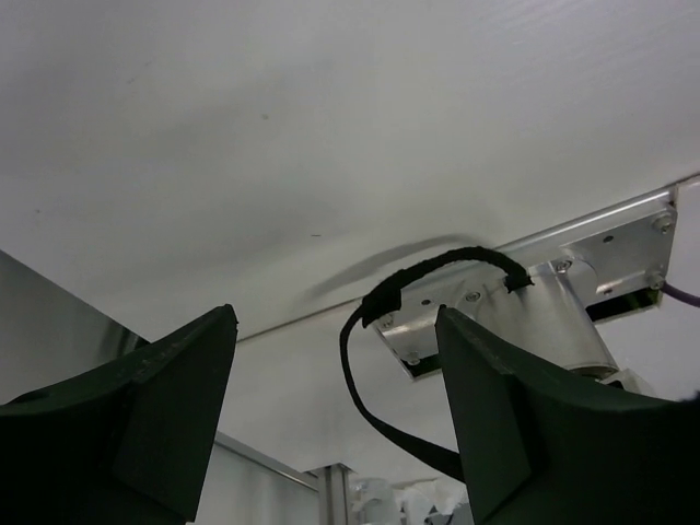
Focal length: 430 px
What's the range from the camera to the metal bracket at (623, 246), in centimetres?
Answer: around 25.5 centimetres
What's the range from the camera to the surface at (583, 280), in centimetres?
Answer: around 27.0 centimetres
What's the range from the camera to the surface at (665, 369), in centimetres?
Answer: around 41.0 centimetres
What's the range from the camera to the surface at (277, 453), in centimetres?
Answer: around 46.7 centimetres
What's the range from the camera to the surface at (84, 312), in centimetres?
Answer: around 36.9 centimetres
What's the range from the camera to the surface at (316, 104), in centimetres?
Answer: around 19.0 centimetres
